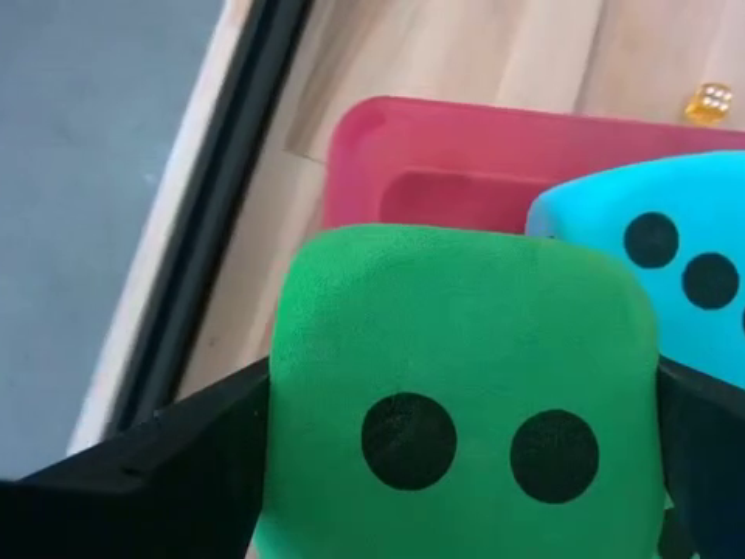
Aligning with the die located at <705, 218>. Lateral correction? Vertical correction? 7.7cm right, 2.2cm up
Along the gripper's pointing direction, how far is the fingertip plane from the die located at <705, 218>? Approx. 5.3cm
